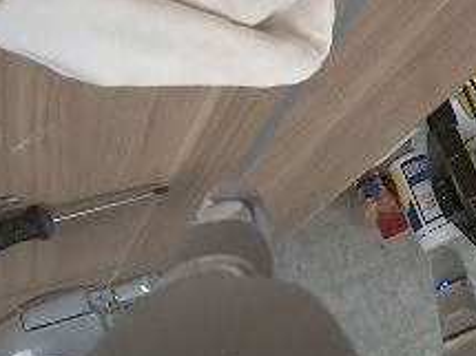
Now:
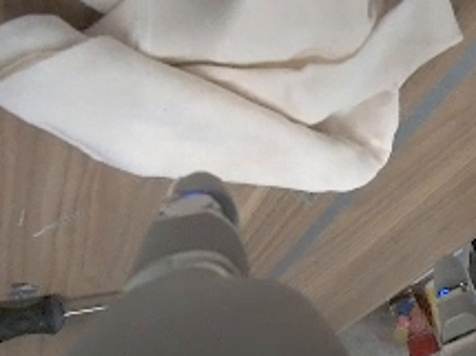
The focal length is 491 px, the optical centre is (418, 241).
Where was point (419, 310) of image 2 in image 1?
[386, 192]
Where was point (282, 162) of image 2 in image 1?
[232, 63]
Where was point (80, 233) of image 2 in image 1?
[55, 144]
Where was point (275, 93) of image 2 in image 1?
[217, 0]
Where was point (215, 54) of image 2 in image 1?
out of view
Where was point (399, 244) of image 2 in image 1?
[355, 128]
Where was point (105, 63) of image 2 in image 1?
out of view
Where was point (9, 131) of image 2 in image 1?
out of view
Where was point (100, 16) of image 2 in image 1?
out of view
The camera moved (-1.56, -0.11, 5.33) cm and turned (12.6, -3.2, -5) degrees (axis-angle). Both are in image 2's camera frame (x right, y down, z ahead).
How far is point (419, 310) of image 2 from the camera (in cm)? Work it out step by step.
Match in image 1: (386, 192)
Lens distortion: small, but non-square pixels can throw off triangulation
Estimated depth: about 112.8 cm
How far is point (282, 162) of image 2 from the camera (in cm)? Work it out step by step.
Match in image 1: (232, 63)
Lens distortion: small, but non-square pixels can throw off triangulation
Estimated depth: about 26.5 cm
